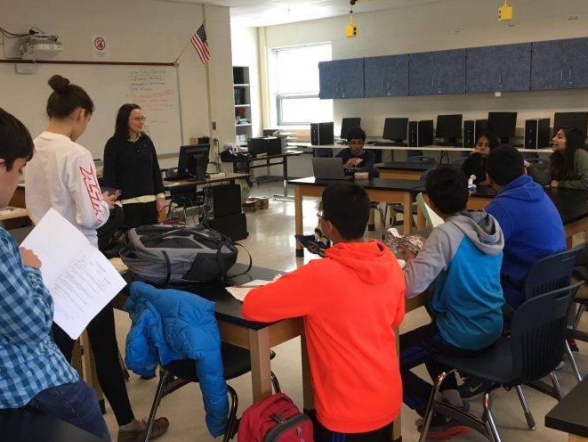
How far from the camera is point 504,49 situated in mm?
8578

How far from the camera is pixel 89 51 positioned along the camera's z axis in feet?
24.2

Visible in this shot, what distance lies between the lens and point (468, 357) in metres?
2.44

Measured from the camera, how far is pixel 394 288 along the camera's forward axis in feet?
6.90

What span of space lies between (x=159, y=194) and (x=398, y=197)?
2068mm

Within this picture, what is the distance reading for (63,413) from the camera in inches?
57.7

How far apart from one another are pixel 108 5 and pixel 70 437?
281 inches

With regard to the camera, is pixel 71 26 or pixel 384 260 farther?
pixel 71 26

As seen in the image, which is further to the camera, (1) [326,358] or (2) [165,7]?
(2) [165,7]

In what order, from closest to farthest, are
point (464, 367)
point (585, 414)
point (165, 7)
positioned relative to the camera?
point (585, 414) → point (464, 367) → point (165, 7)

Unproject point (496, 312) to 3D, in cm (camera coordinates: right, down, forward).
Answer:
(79, 36, 249)

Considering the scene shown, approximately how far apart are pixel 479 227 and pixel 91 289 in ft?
4.81

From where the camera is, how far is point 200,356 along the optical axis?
2.09 metres

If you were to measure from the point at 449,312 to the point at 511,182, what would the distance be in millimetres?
866

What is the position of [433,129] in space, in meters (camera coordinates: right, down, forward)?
(2.06, -1.34, 9.42)

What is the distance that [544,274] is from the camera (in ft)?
8.46

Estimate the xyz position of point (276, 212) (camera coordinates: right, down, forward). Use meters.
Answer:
(-0.24, -0.11, 8.34)

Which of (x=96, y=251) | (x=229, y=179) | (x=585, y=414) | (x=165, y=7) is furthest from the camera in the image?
(x=165, y=7)

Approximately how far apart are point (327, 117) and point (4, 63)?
5.84 metres

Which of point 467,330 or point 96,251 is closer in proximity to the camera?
point 96,251

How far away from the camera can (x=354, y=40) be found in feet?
33.8

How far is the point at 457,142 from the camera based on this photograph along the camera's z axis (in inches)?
362

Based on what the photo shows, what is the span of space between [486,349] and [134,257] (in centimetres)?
143
